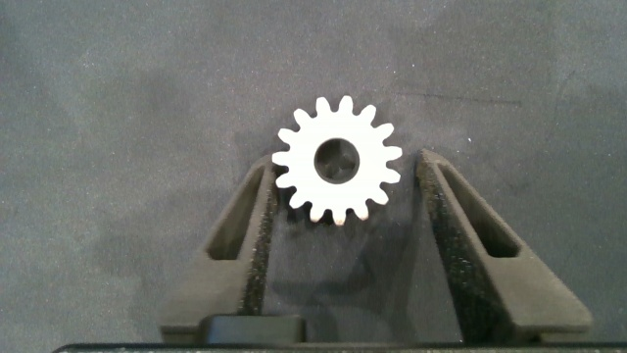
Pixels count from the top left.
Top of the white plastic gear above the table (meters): 0.028
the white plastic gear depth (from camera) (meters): 0.103
